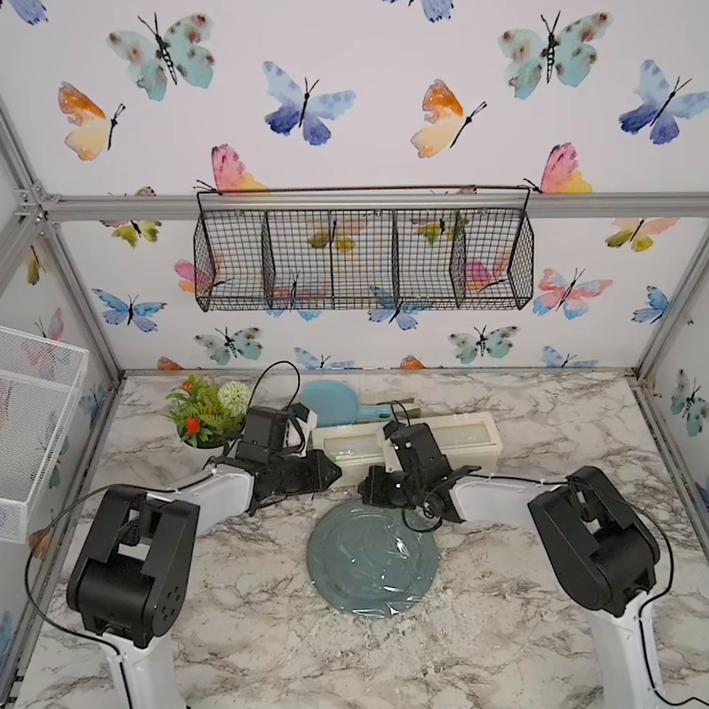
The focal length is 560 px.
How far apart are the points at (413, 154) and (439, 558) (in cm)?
67.1
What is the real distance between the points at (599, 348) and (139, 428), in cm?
100.4
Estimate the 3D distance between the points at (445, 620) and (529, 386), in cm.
56.4
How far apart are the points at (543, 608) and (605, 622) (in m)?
0.333
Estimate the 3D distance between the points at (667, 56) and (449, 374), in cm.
65.0
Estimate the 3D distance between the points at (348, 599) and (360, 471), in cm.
21.9
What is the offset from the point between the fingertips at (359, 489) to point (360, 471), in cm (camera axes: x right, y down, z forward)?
0.2, -3.7, -3.8
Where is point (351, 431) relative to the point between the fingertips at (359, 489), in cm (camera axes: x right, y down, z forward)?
-1.5, -10.5, 1.0
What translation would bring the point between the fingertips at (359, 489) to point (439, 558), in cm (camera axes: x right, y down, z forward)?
13.5, 11.0, -6.8
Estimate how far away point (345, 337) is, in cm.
121.8
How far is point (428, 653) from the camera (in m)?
0.857
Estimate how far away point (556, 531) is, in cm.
56.6
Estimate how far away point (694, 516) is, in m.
1.036
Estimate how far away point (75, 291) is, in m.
1.068
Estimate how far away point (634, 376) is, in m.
1.253
